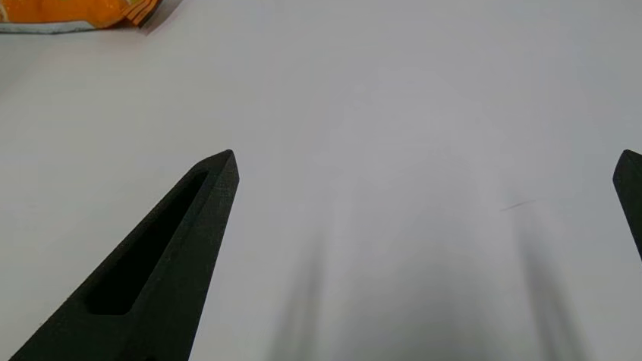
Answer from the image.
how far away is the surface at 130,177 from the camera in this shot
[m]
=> 0.308 m.
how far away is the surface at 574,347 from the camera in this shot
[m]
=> 0.197 m.
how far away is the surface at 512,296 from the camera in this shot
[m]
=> 0.220 m.
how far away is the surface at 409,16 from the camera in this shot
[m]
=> 0.468 m.
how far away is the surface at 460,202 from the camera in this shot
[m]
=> 0.269 m.
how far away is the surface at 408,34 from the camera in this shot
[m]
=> 0.437 m.
